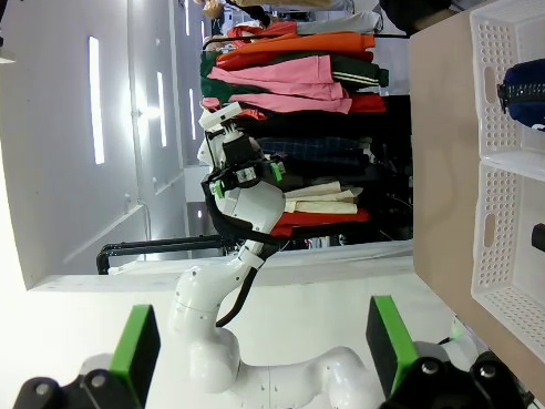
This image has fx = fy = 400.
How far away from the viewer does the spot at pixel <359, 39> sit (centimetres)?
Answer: about 176.7 cm
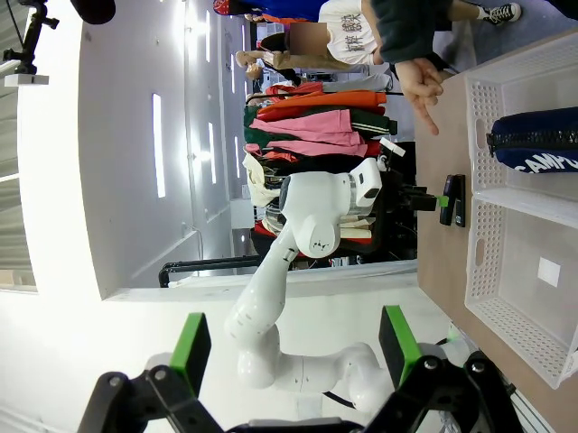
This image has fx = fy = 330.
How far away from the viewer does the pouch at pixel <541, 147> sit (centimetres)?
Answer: about 30.3 cm
